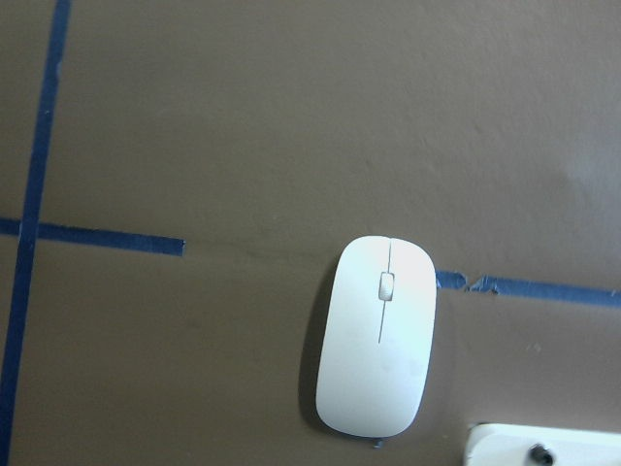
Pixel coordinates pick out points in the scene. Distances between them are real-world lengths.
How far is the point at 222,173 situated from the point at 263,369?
117 millimetres

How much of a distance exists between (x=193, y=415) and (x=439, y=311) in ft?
0.510

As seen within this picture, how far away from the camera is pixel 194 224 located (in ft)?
0.867

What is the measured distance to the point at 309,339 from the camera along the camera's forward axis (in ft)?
0.865

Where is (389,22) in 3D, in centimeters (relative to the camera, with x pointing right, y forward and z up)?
(4.7, 26.7, 12.6)

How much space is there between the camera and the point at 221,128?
0.265 m

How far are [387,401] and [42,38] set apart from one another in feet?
0.939

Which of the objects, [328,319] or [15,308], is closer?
[328,319]

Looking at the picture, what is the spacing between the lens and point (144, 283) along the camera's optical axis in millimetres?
264

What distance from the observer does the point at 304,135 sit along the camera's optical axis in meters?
0.266

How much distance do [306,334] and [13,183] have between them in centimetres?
19.3

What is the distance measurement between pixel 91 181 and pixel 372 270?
0.170 meters

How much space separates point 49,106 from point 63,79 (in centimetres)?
1.8

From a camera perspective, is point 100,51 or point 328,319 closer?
point 328,319

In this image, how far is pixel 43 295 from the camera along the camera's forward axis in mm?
263

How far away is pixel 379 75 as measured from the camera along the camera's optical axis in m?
0.267

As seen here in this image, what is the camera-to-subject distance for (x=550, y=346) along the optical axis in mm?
265

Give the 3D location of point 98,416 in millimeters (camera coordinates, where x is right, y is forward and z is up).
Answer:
(-123, 261, -105)

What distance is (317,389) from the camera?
0.241m

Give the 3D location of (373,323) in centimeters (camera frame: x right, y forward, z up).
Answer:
(3.3, 23.9, -4.7)

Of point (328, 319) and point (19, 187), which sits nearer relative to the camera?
point (328, 319)
